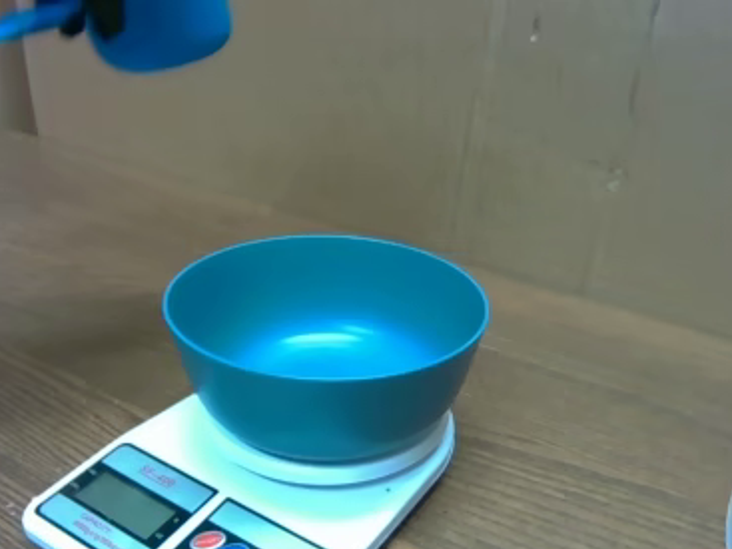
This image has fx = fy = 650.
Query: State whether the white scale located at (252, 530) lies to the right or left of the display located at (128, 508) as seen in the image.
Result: Right.
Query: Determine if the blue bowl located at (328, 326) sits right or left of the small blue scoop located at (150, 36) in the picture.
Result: Right.
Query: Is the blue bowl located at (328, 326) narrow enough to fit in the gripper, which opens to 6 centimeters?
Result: No.
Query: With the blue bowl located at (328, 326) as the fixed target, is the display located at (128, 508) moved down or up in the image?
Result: Up.
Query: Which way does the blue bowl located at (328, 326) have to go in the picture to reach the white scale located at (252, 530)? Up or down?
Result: Down.
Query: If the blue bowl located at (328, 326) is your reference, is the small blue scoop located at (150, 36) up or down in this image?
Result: Up.
